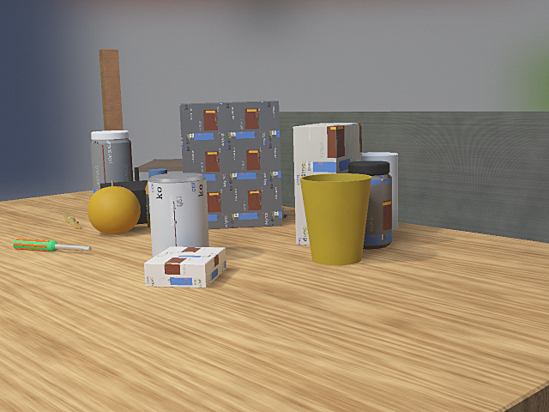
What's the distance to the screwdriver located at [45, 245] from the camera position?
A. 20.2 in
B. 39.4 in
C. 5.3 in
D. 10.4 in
B.
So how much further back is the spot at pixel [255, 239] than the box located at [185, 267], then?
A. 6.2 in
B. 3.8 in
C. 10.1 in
C.
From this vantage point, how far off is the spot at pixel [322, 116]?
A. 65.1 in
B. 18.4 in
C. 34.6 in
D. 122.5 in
A.
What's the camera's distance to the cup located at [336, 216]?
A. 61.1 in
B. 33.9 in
B.
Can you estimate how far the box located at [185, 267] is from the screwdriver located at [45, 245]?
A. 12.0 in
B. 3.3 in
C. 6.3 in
A.
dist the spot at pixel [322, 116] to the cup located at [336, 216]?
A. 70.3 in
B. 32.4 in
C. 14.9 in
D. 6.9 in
B.
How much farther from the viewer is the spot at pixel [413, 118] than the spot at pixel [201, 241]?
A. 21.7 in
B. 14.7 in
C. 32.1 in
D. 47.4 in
A.
